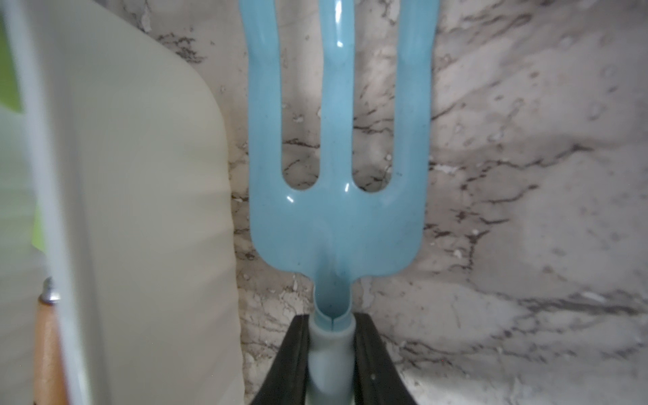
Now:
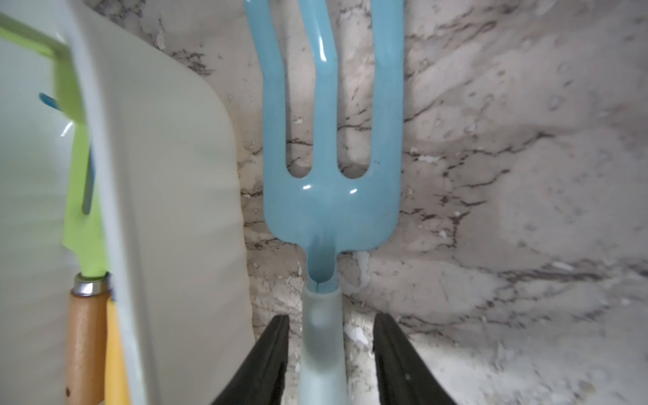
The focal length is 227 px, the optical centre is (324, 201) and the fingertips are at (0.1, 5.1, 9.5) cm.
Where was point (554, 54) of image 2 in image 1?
[598, 55]
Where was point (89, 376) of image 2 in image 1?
[57, 390]
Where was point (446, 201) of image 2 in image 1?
[463, 217]
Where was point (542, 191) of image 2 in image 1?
[574, 212]
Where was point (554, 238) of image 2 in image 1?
[585, 265]
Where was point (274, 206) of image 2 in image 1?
[266, 223]
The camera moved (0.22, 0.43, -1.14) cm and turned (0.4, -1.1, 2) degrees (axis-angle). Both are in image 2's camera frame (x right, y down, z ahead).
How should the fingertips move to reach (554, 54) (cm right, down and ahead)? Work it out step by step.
In image 1: (598, 55)
Lens distortion: small
Corrected for the turn = (598, 55) rotated by (-0.4, 1.1, -2) degrees = (602, 44)
Disparity in x = 602 − 554 = 48 px
Pixels from centre = 602 − 324 = 278 px
Depth = (focal length × move right − pixels from centre × move ahead) / disparity = (227 × 0.22 − 278 × (-1.14)) / 48 = (49.94 − (-316.92)) / 48 = 366.86 / 48 = 7.6 cm
Right of the camera ≈ 7.7 cm
Down from the camera ≈ -4.6 cm
From the fingertips = (right, down, depth) − fingertips = (7.7, -4.6, 7.6) − (0.1, 5.1, 9.5) = (7.6, -9.7, -1.9) cm
Between the fingers? no
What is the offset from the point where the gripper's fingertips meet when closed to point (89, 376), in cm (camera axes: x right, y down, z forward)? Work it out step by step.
In image 1: (57, 390)
Lens distortion: small
Corrected for the turn = (57, 390) rotated by (-0.4, 1.1, -2) degrees = (72, 398)
Disparity in y = 398 − 376 = 22 px
Pixels from centre = 398 − 201 = 197 px
Depth = (focal length × move down − pixels from centre × move ahead) / disparity = (227 × 0.43 − 197 × (-1.14)) / 22 = (97.61 − (-224.58)) / 22 = 322.19 / 22 = 14.6 cm
Right of the camera ≈ -15.2 cm
Down from the camera ≈ 10.5 cm
From the fingertips = (right, down, depth) − fingertips = (-15.2, 10.5, 14.6) − (0.1, 5.1, 9.5) = (-15.3, 5.4, 5.1) cm
Between the fingers? no
